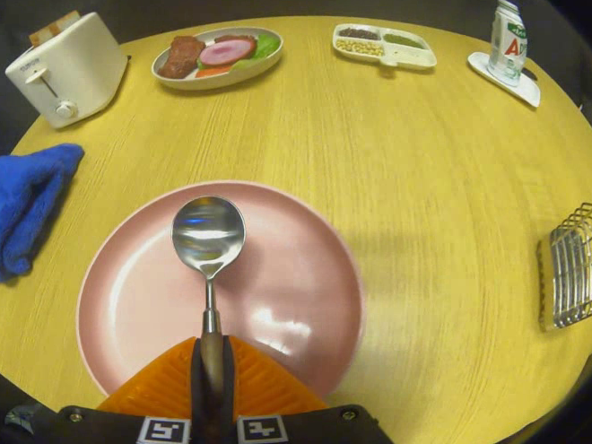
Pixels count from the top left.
(1) How far is the pink plate at <297, 268> from where the picture was taken? Report lengths in metres. Tell me briefly.
Solution: Somewhere near 0.201 m.
(2) What's the distance from my viewpoint to the surface at <239, 265>? Report lengths in metres. Tell me briefly.
Solution: It's roughly 0.205 m from the lens.
(3) Depth-wise, how much farther is the surface at <117, 190> than the surface at <351, 394>? Report lengths in metres. Tell me briefly.
Solution: By about 0.088 m.
(4) How far is the surface at <150, 100> from where the picture was taken? Report lengths in metres. Tell me briefly.
Solution: 0.332 m or so.
(5) what is distance of the surface at <192, 213> to the camera
Report lengths in metres. Tell me briefly.
Solution: It's about 0.155 m away.
(6) distance from camera to the surface at <320, 113>? Report lengths in metres. Tell me briefly.
Solution: Estimated at 0.298 m.
(7) Checking: how far is the surface at <192, 213> from the pink plate at <297, 268>? Report lengths in metres. Tell me briefly.
Solution: approx 0.087 m
(8) please estimate depth for the surface at <35, 256>
Report lengths in metres. Tell me briefly.
Solution: The depth is 0.206 m.
